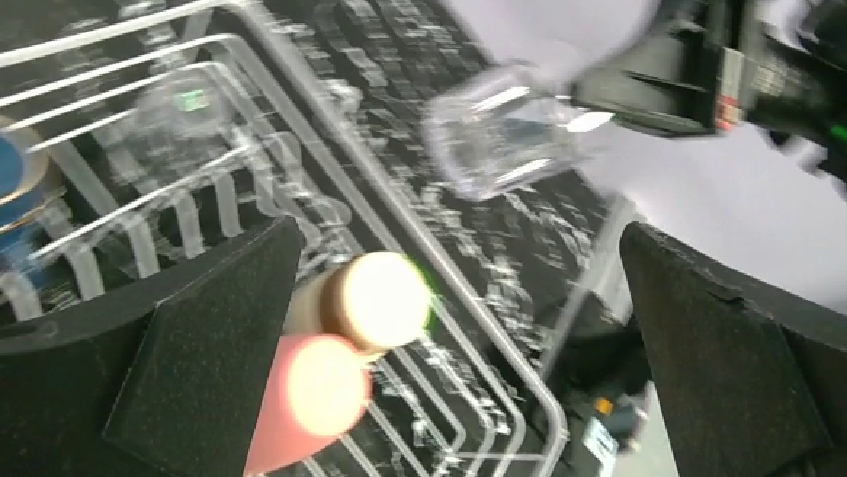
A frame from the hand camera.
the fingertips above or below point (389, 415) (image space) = above
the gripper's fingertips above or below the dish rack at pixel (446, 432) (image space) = above
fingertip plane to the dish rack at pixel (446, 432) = 55 mm
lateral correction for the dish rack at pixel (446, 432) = 16 mm left
